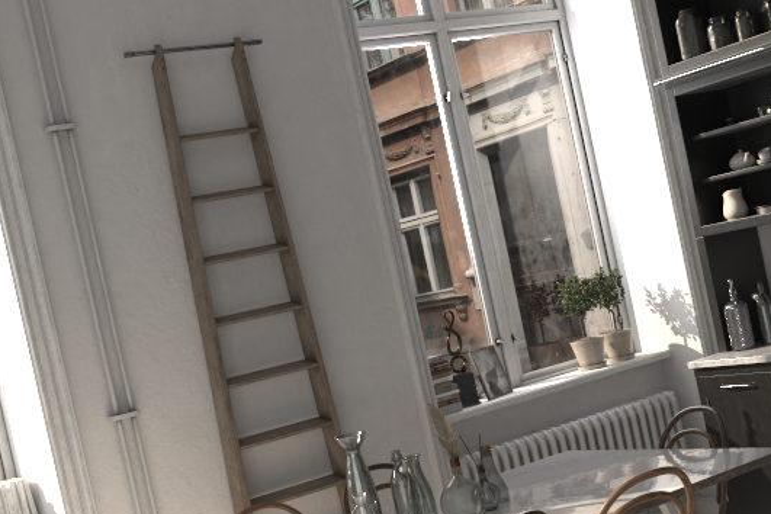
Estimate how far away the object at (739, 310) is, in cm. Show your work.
Edge pixels: (729, 280), (744, 349)
True size ≈ 34.7 cm
Size in pixels = √((744 − 729)² + (349 − 280)²) = 71 px
Focal length ≈ 1290 px
Distance = focal length × true size / size in pixels = 1290 × 34.7 / 71 = 630.5 cm
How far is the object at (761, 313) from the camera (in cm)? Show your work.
Edge pixels: (755, 282), (768, 337)
True size ≈ 28.5 cm
Size in pixels = √((768 − 755)² + (337 − 282)²) = 57 px
Distance = focal length × true size / size in pixels = 1290 × 28.5 / 57 = 645.0 cm
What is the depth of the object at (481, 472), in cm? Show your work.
Edge pixels: (482, 440), (499, 504)
True size ≈ 23.7 cm
Size in pixels = √((499 − 482)² + (504 − 440)²) = 66 px
Distance = focal length × true size / size in pixels = 1290 × 23.7 / 66 = 463.2 cm
